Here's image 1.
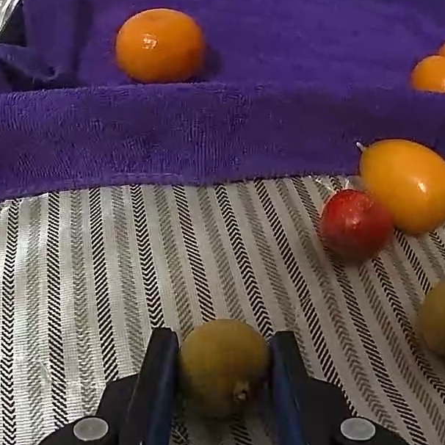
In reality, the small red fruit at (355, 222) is 25 mm wide.
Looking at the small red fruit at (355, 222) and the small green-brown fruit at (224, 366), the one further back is the small red fruit.
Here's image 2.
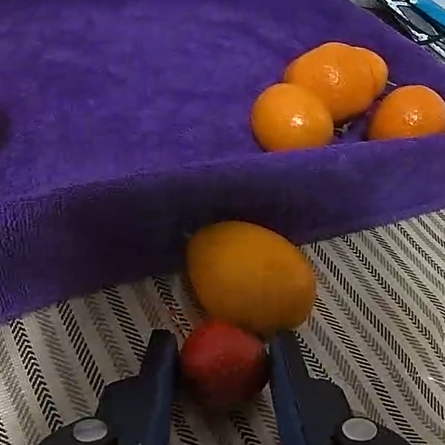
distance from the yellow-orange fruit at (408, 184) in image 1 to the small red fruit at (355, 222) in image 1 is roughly 28 mm
